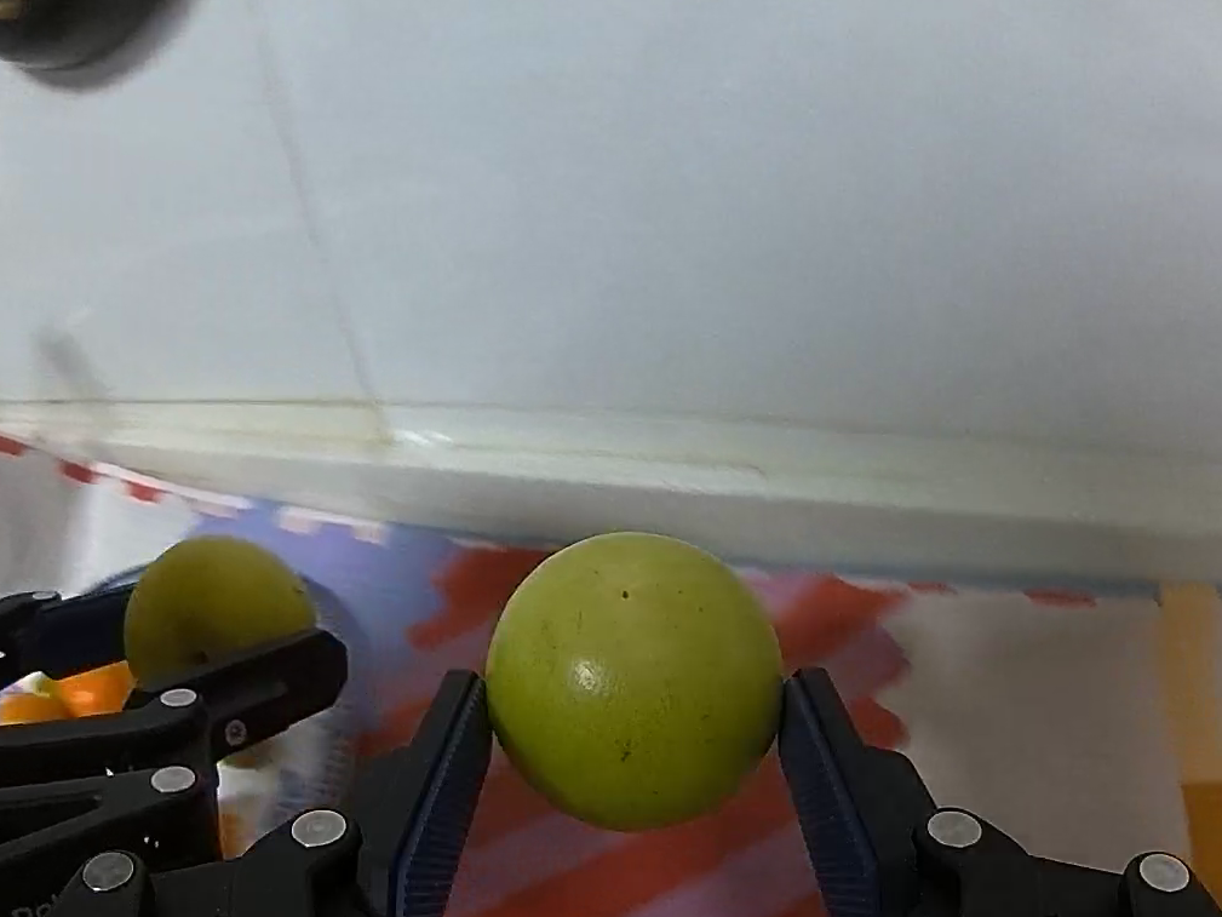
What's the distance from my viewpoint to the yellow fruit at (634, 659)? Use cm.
10.3
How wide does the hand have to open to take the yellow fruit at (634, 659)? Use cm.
4.6
